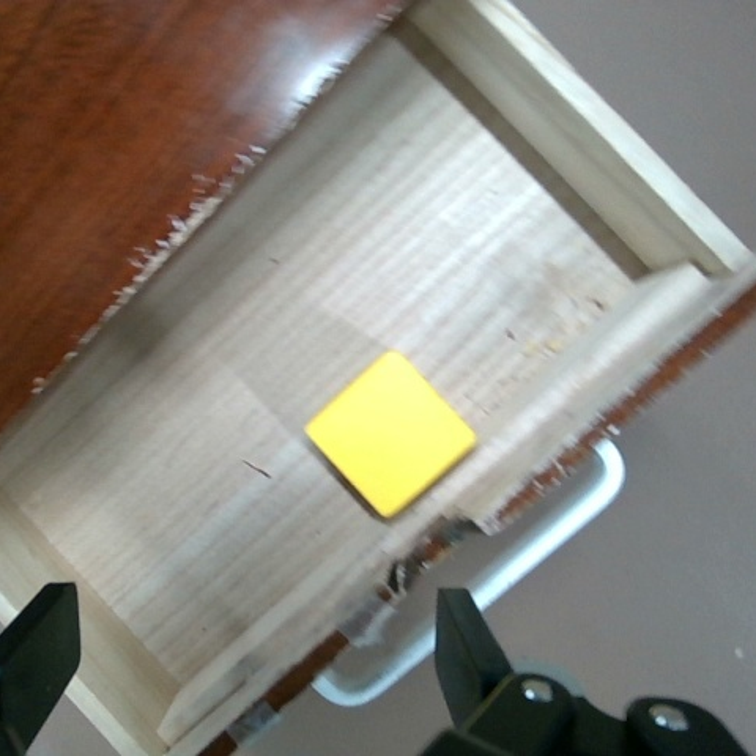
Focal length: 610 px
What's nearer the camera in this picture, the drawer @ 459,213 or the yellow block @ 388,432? The yellow block is in front.
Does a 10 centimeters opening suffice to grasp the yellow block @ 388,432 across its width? yes
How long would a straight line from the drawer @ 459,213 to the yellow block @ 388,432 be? My estimate is 4.4 inches.
